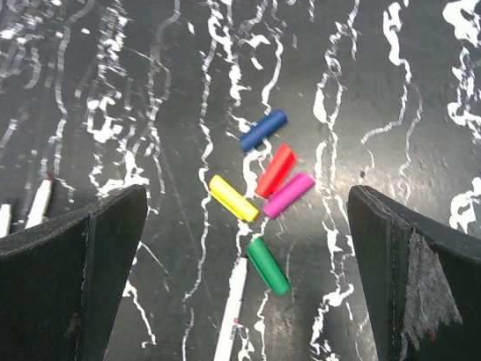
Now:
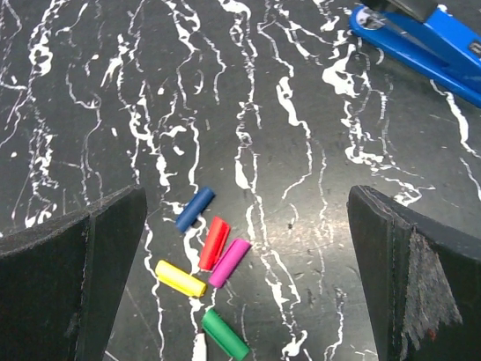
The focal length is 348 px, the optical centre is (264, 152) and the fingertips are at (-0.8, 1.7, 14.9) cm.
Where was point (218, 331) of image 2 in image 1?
[262, 260]
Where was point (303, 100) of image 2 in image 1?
[412, 36]
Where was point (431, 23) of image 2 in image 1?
out of view
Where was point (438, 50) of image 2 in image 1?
out of view
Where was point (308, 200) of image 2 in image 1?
[390, 151]
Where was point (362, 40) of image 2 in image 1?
out of view
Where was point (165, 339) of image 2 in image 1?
[206, 253]
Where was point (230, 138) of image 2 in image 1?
[317, 62]
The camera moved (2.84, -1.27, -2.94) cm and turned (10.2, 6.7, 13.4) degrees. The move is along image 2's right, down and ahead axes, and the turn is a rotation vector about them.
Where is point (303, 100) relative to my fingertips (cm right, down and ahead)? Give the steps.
Match in image 1: (412, 36)
Lens distortion: small
Without the rotation = (412, 36) rotated by (-10.2, -6.7, -13.4) degrees = (340, 80)
Disparity in x = 340 - 303 = 37 px
Pixels from centre = 340 - 264 = 76 px
Depth = (focal length × move right - pixels from centre × move ahead) / disparity = (348 × 2.84 - 76 × (-2.94)) / 37 = (988.32 - (-223.44)) / 37 = 1211.76 / 37 = 32.8 cm
Right of the camera = (x - centre x) × depth / focal length = (303 - 264) × 32.8 / 348 = 3.7 cm
Down from the camera = (y - centre y) × depth / focal length = (100 - 152) × 32.8 / 348 = -4.9 cm
From the fingertips = (right, down, depth) - fingertips = (3.7, -4.9, 32.8) - (-0.8, 1.7, 14.9) = (4.5, -6.6, 17.9) cm
Would closing now pinch that exact spot? no
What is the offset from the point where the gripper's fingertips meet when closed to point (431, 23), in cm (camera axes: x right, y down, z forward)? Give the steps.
Match in image 1: out of view, so can't triangulate
Depth by eye ≈ 28.1 cm
Right of the camera ≈ 13.6 cm
Down from the camera ≈ -10.6 cm
From the fingertips = (right, down, depth) - fingertips = (13.6, -10.6, 28.1) - (-0.8, 1.7, 14.9) = (14.4, -12.3, 13.2) cm
Would closing now pinch that exact spot? no
